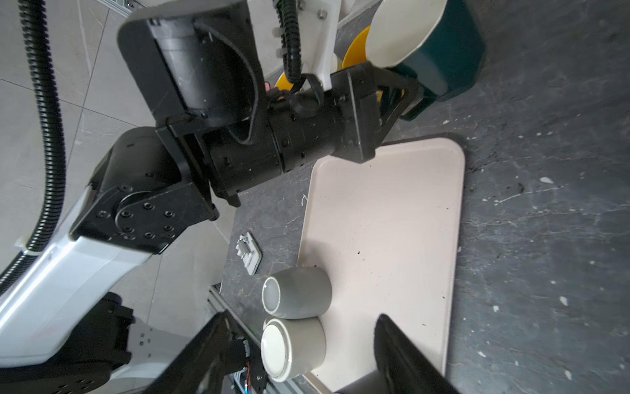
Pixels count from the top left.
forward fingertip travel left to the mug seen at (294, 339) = 5.9 inches
